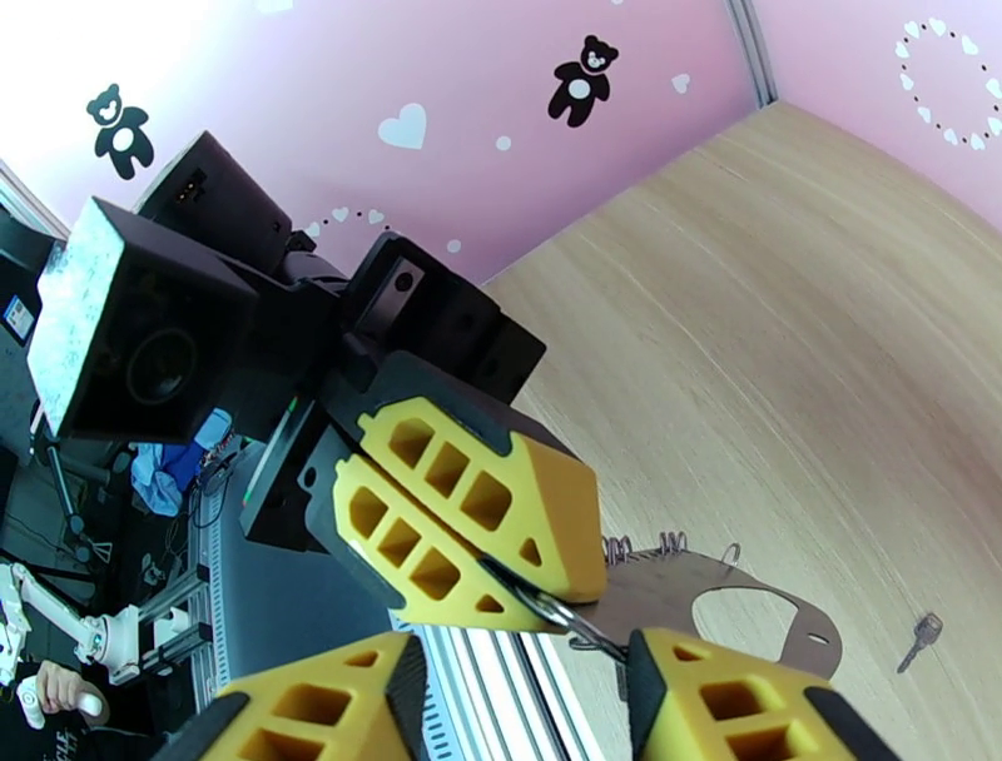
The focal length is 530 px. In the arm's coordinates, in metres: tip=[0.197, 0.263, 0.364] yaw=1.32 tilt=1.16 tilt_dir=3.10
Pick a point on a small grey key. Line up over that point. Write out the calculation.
Small grey key: pixel (931, 625)
Going straight down, the gripper lands at: (712, 692)
Error right in the picture ≈ 0.195 m
Error up in the picture ≈ 0.002 m
Picture right, in the arm's axes = (cos(yaw), sin(yaw)) = (cos(1.32), sin(1.32)) = (0.248, 0.969)
Picture up, in the arm's axes = (-sin(yaw), cos(yaw)) = (-0.969, 0.248)
Move = error right * picture right + error up * picture up = 0.195 * (0.248, 0.969) + 0.002 * (-0.969, 0.248) = (0.046, 0.189) m
Goal = tip + move = (0.197, 0.263) + (0.046, 0.189) = (0.243, 0.452) m
Length of the move = sqrt(0.046^2 + 0.189^2) = 0.195 m
Lined up to begin with (within 0.02 m)? 0.195 >= 0.02, so no
